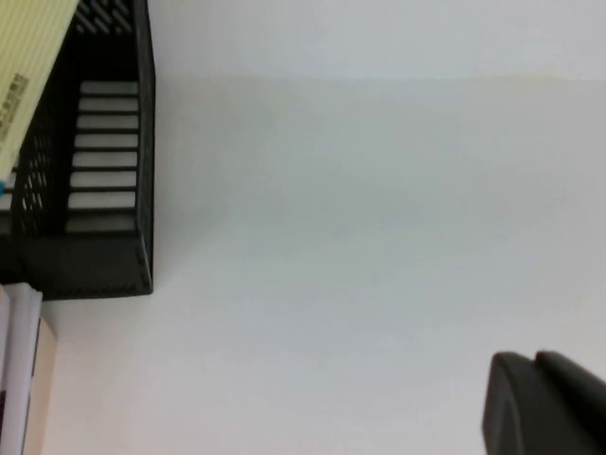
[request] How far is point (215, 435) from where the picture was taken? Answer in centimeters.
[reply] 42.4 cm
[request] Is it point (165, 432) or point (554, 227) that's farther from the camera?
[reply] Point (554, 227)
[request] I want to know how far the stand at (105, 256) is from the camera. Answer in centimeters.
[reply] 41.2 cm
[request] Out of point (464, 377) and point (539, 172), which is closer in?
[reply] Point (464, 377)
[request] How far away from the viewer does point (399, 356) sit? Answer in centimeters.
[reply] 47.0 cm
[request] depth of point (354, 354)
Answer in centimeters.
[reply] 46.7 cm
